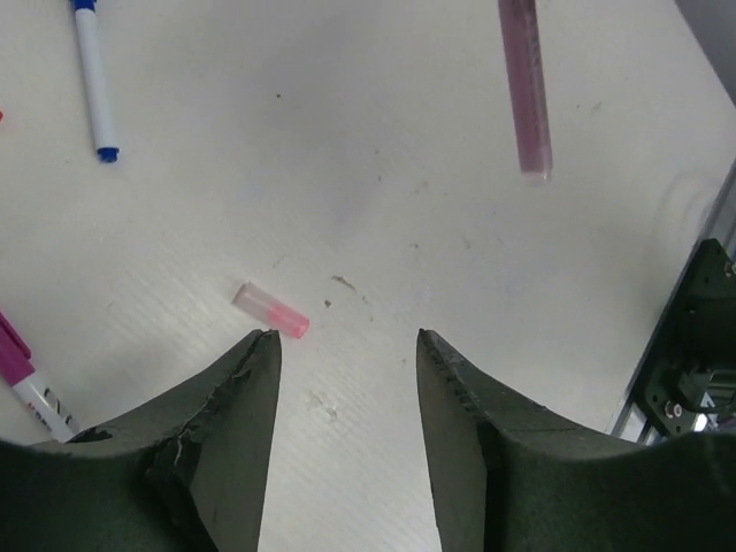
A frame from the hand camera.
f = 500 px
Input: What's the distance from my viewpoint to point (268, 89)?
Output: 11.0 inches.
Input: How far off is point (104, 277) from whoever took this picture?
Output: 8.9 inches.
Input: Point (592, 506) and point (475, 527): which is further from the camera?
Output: Point (475, 527).
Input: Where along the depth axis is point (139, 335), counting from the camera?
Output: 9.1 inches.
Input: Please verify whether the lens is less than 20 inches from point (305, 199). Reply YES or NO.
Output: YES.
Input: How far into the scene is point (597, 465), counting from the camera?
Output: 1.9 inches.
